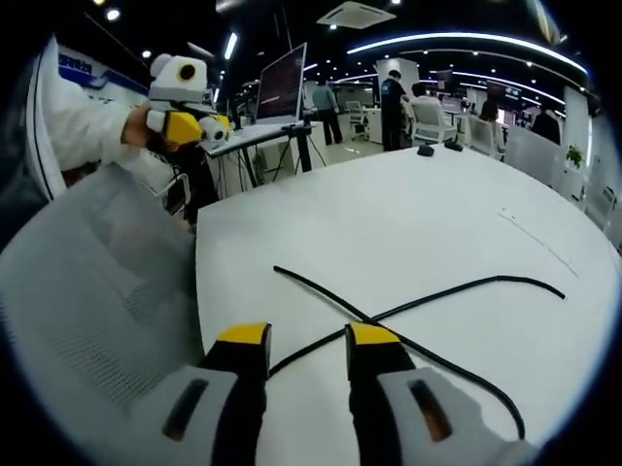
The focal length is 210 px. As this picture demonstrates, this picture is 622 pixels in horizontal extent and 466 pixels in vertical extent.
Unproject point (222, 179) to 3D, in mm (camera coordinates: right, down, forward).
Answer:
(-789, -492, 1636)

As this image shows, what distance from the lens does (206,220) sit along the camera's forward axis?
1.418ft

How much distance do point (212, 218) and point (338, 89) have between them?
19.374 ft

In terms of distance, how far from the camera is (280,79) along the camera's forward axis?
0.506 m

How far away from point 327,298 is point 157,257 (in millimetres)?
262

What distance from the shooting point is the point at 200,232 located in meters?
0.396

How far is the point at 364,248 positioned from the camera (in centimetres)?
29.4

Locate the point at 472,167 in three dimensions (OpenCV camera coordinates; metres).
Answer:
(0.572, -0.241, 0.534)

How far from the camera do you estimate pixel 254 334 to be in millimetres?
90

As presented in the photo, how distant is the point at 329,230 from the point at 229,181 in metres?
1.516

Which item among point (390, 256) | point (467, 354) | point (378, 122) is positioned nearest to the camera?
point (467, 354)

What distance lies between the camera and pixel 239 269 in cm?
29.1

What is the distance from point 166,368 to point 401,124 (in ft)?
12.917

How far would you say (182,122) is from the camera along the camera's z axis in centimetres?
13.3

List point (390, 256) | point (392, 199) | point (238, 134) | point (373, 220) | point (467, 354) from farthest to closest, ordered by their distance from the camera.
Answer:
point (238, 134) → point (392, 199) → point (373, 220) → point (390, 256) → point (467, 354)

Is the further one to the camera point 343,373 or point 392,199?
point 392,199

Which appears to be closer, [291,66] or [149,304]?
[149,304]

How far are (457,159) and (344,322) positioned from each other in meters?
0.762

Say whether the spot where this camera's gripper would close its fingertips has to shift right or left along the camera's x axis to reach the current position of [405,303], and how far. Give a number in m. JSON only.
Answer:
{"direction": "right", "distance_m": 0.103}

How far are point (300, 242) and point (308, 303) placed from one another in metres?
0.117

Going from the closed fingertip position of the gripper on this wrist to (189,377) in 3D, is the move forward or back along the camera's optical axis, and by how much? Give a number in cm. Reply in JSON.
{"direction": "back", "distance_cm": 7.5}

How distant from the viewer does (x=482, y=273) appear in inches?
8.31

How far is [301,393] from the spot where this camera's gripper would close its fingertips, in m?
0.085

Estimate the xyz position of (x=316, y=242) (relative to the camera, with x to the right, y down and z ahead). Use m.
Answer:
(0.007, 0.011, 0.319)

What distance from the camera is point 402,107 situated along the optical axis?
9.021ft

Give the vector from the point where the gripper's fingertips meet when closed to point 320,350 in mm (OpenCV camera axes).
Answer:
(4, 53, 55)
